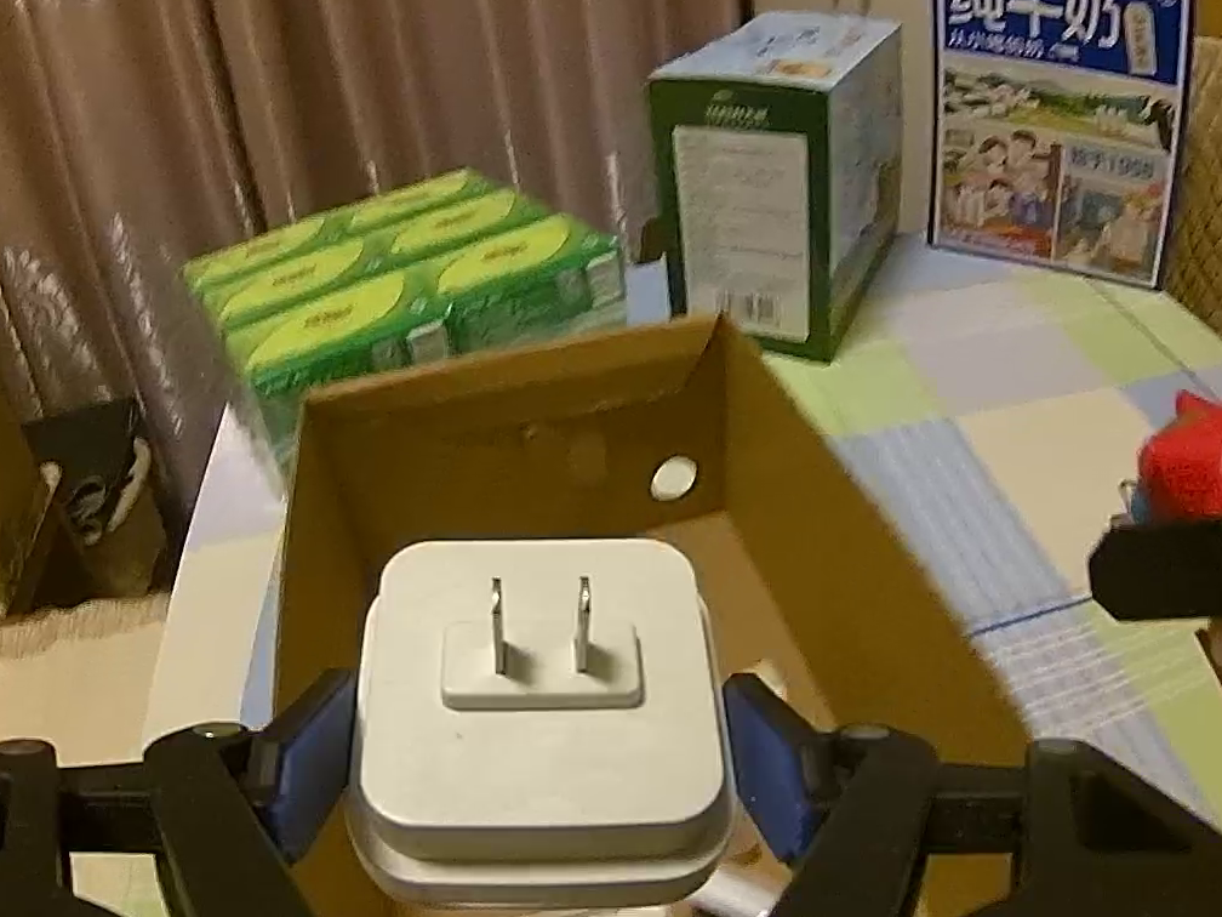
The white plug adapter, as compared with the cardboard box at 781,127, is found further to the left in the image.
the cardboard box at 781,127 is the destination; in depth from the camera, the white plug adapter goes farther
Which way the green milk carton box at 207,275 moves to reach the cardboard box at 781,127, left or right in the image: right.
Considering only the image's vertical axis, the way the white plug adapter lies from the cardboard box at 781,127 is down.
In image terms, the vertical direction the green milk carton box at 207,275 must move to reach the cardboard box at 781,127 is up.
